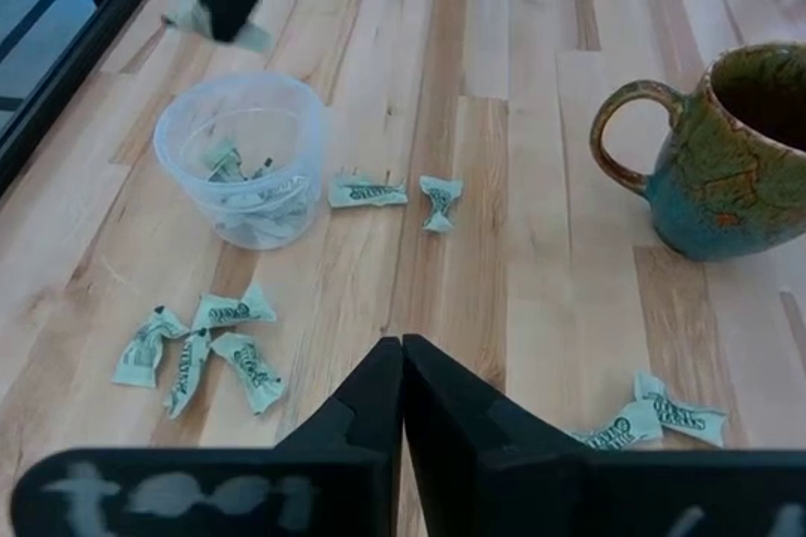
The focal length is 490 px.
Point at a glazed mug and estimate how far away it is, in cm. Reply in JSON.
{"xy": [738, 188], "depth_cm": 26.2}
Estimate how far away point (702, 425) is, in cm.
26.6
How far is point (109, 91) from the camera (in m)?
0.449
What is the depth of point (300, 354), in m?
0.305
